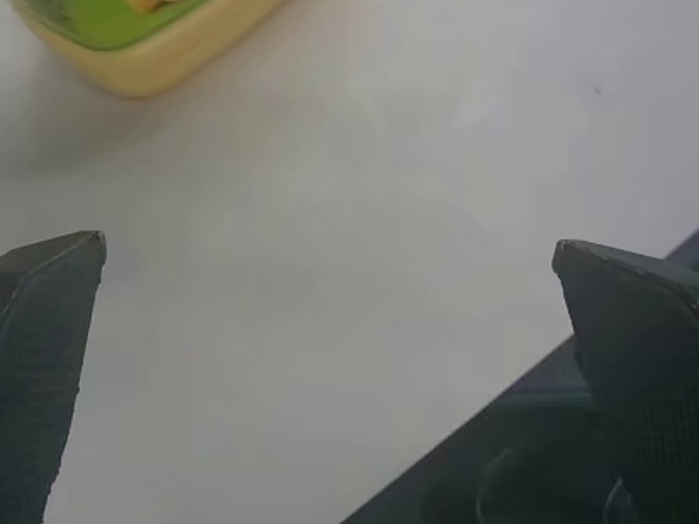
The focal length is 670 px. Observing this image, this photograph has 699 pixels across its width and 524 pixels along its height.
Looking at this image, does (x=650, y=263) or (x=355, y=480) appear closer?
(x=650, y=263)

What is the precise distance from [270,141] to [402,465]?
113 millimetres

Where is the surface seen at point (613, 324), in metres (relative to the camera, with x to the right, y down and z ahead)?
(0.033, 0.008, 0.088)

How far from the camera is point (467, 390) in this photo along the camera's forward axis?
0.208 m

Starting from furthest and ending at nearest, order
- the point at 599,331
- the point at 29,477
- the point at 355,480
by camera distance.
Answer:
1. the point at 355,480
2. the point at 599,331
3. the point at 29,477

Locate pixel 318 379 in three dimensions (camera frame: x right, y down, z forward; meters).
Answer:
(-0.010, 0.035, 0.205)

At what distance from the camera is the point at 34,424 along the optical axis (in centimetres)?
7.1

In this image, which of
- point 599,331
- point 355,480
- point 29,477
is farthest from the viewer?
point 355,480

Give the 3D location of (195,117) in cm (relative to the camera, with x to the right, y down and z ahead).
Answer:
(-5.4, -5.1, 23.0)

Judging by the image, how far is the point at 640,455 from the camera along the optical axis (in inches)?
3.14

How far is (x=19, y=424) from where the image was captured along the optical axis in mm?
67

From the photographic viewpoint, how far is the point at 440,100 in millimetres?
237

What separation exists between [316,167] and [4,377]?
170mm

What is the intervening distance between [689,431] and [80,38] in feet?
0.569

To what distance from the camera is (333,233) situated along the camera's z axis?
0.219m

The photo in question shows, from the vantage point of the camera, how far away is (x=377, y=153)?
0.752 ft

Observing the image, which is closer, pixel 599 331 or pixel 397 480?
pixel 599 331

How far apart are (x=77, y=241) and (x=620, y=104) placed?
21.1cm

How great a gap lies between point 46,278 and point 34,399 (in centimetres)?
1.4

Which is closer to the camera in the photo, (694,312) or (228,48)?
(694,312)

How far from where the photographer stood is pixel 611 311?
88 mm

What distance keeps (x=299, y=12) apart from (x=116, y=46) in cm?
8.6

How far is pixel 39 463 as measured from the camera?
0.073m
